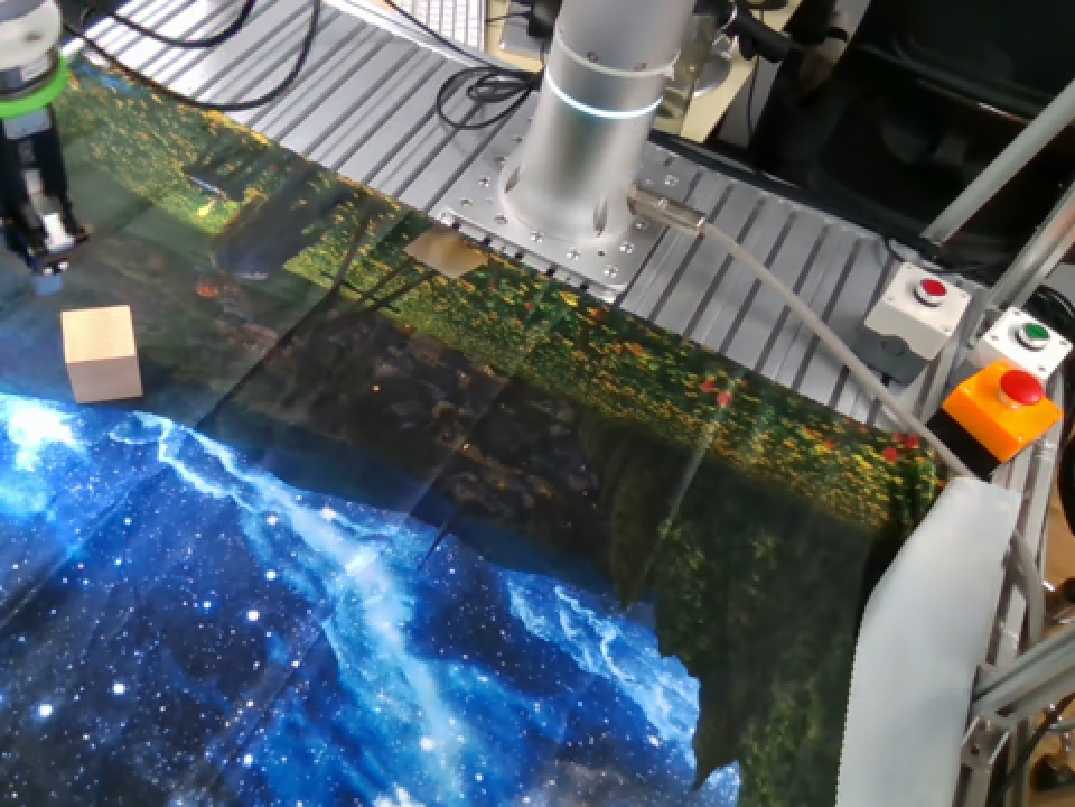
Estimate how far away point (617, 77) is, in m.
0.982
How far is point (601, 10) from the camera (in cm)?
94.0
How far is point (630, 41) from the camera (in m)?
0.950
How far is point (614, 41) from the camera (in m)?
0.953
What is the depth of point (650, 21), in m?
0.934
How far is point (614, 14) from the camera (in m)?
0.936
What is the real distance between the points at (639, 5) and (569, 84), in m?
0.111
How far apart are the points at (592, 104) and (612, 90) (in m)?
0.025
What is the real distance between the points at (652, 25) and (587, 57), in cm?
6.8
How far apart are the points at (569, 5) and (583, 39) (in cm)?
3.6
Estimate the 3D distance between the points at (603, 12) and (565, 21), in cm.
5.4
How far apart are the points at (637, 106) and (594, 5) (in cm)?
11.5
